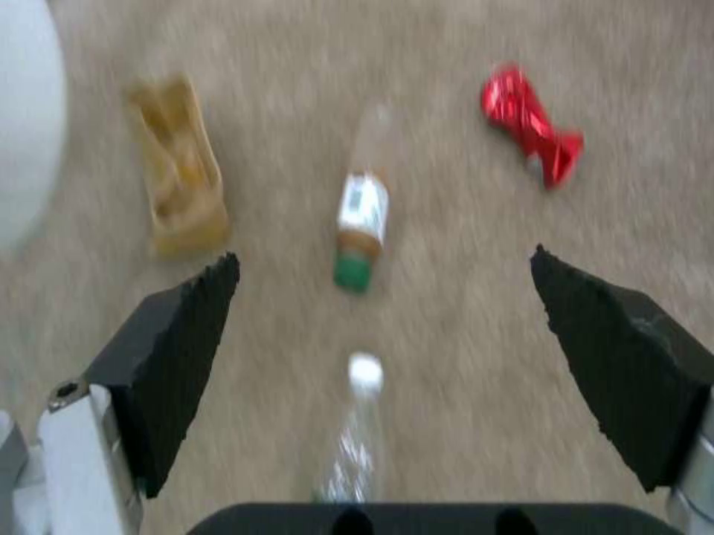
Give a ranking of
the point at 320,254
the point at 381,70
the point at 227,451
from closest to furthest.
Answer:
the point at 227,451
the point at 320,254
the point at 381,70

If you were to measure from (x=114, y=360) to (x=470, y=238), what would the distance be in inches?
16.02

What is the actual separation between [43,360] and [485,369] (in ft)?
1.657

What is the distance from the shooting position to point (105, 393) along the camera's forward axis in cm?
6.9

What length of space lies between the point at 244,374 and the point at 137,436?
344mm

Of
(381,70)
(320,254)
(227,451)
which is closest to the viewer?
(227,451)

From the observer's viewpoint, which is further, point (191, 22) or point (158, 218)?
point (191, 22)

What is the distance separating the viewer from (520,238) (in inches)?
17.02

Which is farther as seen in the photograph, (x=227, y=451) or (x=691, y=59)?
(x=691, y=59)

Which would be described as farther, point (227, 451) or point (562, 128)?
point (562, 128)

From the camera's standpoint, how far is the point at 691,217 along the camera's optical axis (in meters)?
0.430

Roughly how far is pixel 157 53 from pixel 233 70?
13.0cm

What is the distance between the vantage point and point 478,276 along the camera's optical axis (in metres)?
0.421

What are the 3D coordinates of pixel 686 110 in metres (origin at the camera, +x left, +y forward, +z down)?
(-0.430, 0.476, -0.156)

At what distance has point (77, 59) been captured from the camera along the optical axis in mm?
559

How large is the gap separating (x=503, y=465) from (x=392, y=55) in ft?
1.417

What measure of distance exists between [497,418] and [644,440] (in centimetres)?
31.4

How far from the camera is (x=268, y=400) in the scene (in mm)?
391

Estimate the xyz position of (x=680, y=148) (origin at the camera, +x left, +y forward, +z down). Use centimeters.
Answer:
(-40.6, 45.8, -11.4)

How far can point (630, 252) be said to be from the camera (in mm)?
420

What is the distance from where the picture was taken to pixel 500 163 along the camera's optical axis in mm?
466

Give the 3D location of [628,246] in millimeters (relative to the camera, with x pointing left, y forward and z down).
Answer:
(-314, 422, -19)

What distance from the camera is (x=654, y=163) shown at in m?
0.455
